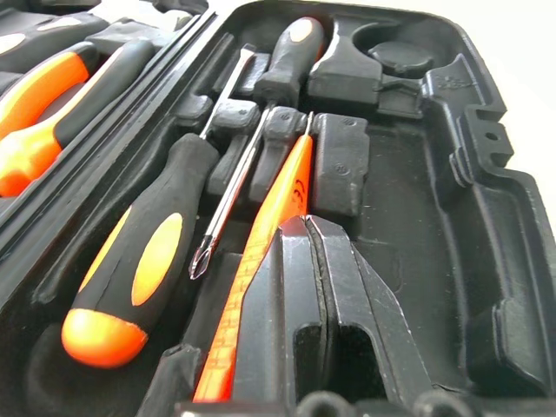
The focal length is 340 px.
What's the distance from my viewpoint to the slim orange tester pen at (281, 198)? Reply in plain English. It's about 11.1cm away.
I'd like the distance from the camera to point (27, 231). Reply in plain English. Roughly 9.9cm from the viewpoint.
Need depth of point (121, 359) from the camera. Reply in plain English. Point (121, 359) sits about 8.6cm away.
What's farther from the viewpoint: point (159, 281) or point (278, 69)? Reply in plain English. It's point (278, 69).
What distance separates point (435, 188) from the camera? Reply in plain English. Depth: 13.4cm.
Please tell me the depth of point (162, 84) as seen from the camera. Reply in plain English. It's roughly 14.7cm from the lens.
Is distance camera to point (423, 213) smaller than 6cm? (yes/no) no
